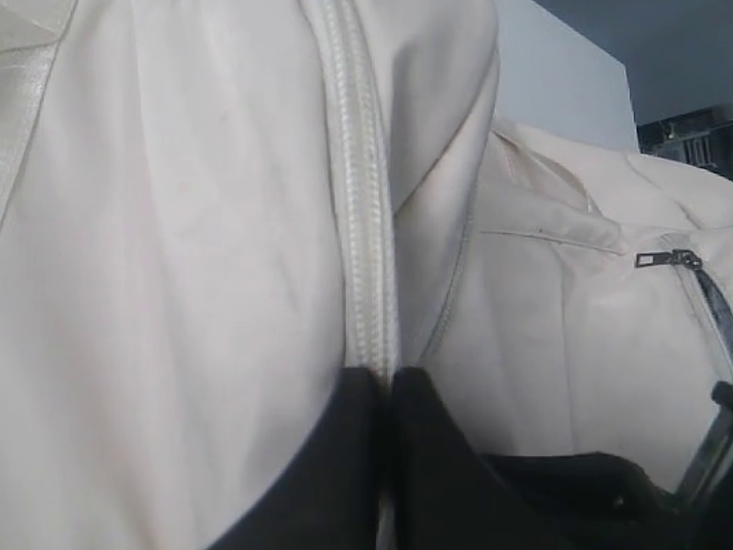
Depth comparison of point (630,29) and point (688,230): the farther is point (630,29).
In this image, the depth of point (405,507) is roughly 0.082 metres.
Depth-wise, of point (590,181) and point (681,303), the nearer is point (681,303).
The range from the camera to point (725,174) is 2.533 metres.
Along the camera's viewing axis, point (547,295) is 0.372 metres out.
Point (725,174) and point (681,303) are 2.475 metres apart.
